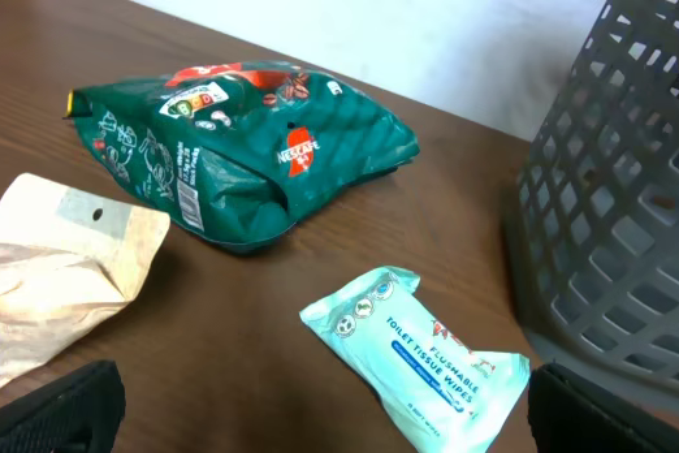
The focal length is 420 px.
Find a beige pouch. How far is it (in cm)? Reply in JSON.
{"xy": [18, 287], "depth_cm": 19.2}
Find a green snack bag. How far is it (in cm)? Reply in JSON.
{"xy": [233, 142], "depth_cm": 27.3}
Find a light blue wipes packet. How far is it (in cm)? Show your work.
Pixel: (449, 388)
Edges: (360, 277), (496, 433)
Size in the image = √((496 - 360)² + (433 - 277)²) = 207 px
Real size ≈ 11.5 cm
Distance from the camera = focal length × real size / size in the image = 420 × 11.5 / 207 = 23.3 cm
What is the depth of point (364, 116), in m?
0.339
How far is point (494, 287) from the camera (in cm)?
35.3
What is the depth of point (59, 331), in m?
0.196
